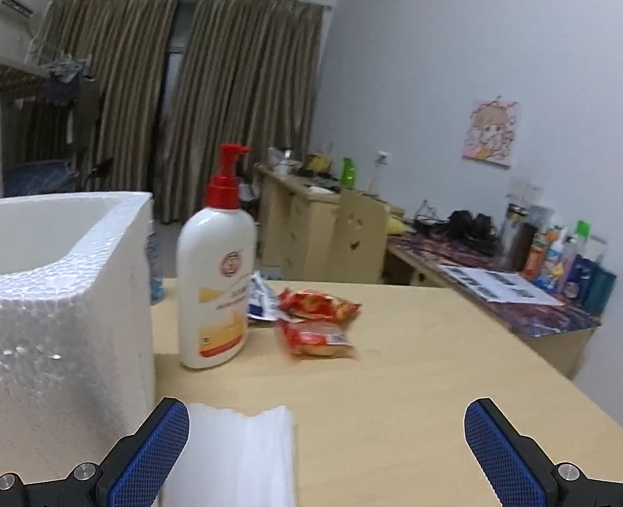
Q: Quick check: how far is the wooden table @ (403, 359) from the pump lotion bottle @ (216, 274), in cm?
A: A straight line from the wooden table @ (403, 359) to the pump lotion bottle @ (216, 274) would be 23.0 cm long.
Q: Can you tell if the blue-white packet @ (261, 301) is closer to the camera than the spot at pixel (524, 163)? Return a boolean.
A: True
Q: Camera distance of the folded white soft sheet @ (239, 477), in cm?
A: Measured from the camera, the folded white soft sheet @ (239, 477) is 16.9 cm away.
Q: I need to know: is the pump lotion bottle @ (216, 274) over 59 cm from the camera? Return a boolean.
A: False
Q: From the camera's point of view, which is nearer: the wooden table @ (403, 359) or the spot at pixel (140, 355)?
A: The wooden table @ (403, 359) and the spot at pixel (140, 355) differ in depth, and the closer of them is the spot at pixel (140, 355).
Q: distance camera the spot at pixel (219, 110)
Measure in cm.
A: Measured from the camera, the spot at pixel (219, 110) is 309.4 cm away.
Q: Guess how far the spot at pixel (205, 121) is from the lens. Measure in cm.
A: The camera sees the spot at pixel (205, 121) at a depth of 304.4 cm.
Q: Distance, the blue-white packet @ (261, 301) to the folded white soft sheet @ (239, 477), in cm?
A: The distance separating the blue-white packet @ (261, 301) and the folded white soft sheet @ (239, 477) is roughly 23.1 cm.
